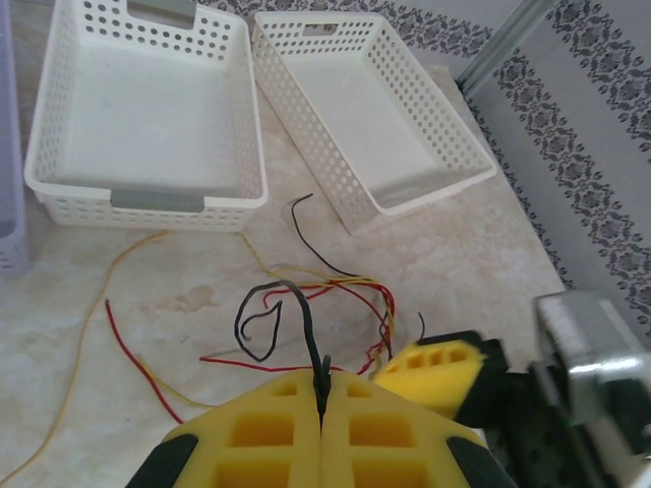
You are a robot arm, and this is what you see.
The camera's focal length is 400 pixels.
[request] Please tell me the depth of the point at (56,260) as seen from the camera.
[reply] 38.1 centimetres
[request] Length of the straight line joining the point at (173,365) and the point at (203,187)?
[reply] 20.8 centimetres
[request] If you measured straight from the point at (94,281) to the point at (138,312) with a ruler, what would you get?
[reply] 5.3 centimetres
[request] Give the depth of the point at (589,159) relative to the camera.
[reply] 68.2 centimetres
